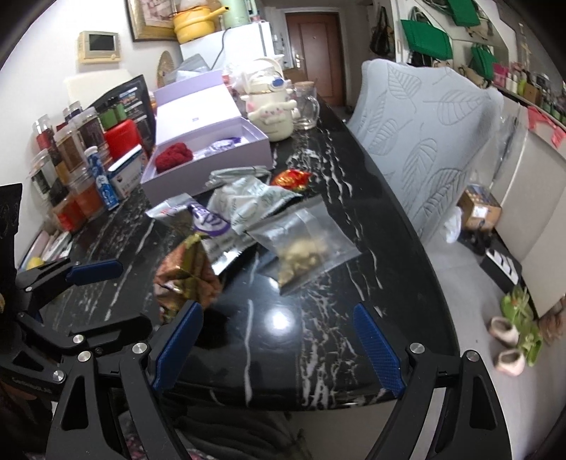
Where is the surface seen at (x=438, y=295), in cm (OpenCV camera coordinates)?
(15.5, 5.2, 16.5)

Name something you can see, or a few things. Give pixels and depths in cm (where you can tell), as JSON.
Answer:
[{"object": "red knitted ball", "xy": [173, 157], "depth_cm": 37.3}, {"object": "clear zip bag", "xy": [304, 244]}, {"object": "grey-white pouch", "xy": [248, 202], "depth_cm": 22.5}, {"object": "glass mug", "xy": [306, 106]}, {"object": "small red wrapper", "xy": [292, 177], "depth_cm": 28.1}, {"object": "open lilac box", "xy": [211, 166]}]

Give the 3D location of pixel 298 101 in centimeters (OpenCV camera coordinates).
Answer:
(4.7, -32.5, 42.8)

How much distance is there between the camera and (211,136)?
47.7 centimetres

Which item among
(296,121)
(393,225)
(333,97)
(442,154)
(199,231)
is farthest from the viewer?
(333,97)

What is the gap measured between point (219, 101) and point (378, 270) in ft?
1.890

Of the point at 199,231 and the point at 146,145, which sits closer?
the point at 199,231

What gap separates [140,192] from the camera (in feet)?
1.308

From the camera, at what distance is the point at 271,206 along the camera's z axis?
0.766 ft

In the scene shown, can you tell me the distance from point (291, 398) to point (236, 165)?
0.323 m

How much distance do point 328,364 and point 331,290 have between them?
0.223 ft

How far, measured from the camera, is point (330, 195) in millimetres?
289

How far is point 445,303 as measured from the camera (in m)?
0.158

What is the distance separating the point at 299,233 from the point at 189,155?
1.140 feet

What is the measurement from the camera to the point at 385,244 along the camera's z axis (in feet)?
0.716

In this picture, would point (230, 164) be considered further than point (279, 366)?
Yes

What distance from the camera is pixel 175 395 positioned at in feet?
0.468

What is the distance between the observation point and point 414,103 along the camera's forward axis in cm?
33.5
